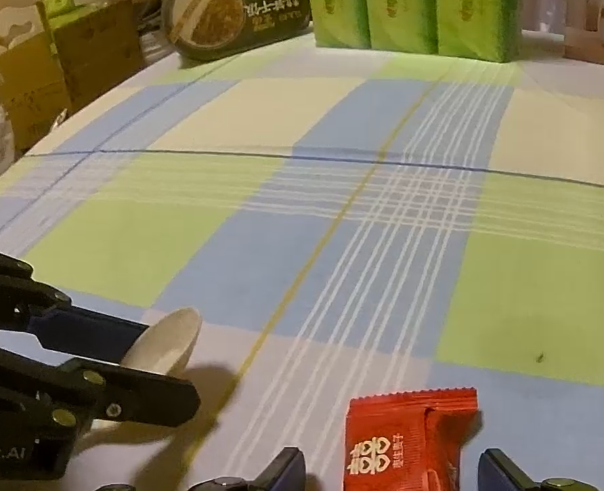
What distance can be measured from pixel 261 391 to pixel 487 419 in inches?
3.45

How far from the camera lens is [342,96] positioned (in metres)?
0.46

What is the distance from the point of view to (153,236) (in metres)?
0.31

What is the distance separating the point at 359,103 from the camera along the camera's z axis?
43.4cm

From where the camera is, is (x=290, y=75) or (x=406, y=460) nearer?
(x=406, y=460)

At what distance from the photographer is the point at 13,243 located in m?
0.35

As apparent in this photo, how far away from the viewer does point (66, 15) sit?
128.8 cm

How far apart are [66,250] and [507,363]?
0.919 ft

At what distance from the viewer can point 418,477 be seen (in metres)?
0.12

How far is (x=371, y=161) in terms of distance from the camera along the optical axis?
1.125 ft

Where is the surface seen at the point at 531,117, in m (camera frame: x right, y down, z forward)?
(0.181, -0.111, 0.377)

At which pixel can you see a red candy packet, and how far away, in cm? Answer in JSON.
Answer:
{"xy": [405, 489], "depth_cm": 11.5}

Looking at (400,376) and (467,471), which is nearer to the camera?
(467,471)

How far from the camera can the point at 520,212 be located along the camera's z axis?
0.27 meters

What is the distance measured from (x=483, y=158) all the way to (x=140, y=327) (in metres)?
0.25

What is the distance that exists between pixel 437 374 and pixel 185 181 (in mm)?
246

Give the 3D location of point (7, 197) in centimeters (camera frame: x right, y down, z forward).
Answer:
(-28.2, -5.8, 42.6)

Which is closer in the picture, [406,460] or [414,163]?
[406,460]
